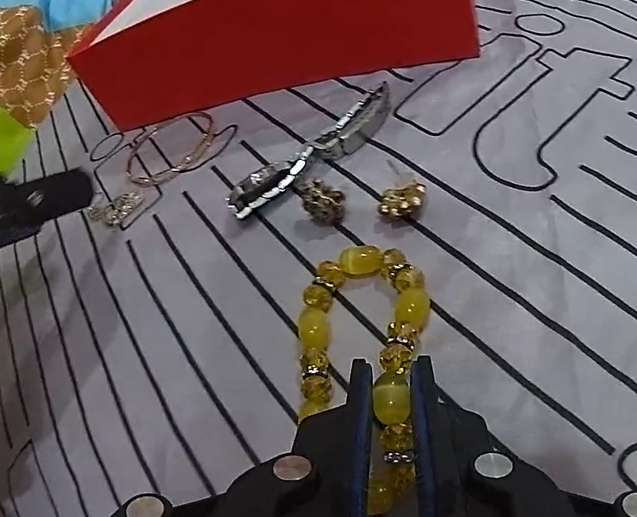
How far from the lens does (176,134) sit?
260 millimetres

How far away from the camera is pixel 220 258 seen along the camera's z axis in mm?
192

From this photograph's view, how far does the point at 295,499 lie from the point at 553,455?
76mm

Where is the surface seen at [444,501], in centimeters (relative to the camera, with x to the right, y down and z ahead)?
(1.9, 3.9, 6.7)

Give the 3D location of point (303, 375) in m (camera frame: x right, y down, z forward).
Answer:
(-0.005, 0.036, 0.147)

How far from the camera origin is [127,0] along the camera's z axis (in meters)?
0.285

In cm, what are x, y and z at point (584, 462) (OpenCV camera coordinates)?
(6.7, 5.4, 10.2)

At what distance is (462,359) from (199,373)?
92 millimetres

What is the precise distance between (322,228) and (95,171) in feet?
0.578

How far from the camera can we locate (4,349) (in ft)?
0.725

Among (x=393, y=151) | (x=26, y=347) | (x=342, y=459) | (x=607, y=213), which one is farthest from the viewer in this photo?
(x=26, y=347)

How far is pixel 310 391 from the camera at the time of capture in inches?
5.57

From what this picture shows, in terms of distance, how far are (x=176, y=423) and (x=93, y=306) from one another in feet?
0.272

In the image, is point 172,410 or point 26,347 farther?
point 26,347

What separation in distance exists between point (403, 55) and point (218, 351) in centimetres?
15.6

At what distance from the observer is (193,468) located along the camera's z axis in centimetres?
14.4

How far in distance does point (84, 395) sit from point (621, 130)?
24.2 centimetres

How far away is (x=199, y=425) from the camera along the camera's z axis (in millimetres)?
153

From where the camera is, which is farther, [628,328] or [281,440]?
[281,440]

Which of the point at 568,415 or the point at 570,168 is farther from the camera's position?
the point at 570,168

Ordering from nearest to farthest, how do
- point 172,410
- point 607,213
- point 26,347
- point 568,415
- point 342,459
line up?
point 342,459 → point 568,415 → point 607,213 → point 172,410 → point 26,347

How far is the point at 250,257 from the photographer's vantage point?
0.186 metres

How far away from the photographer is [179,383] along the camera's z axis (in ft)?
0.544
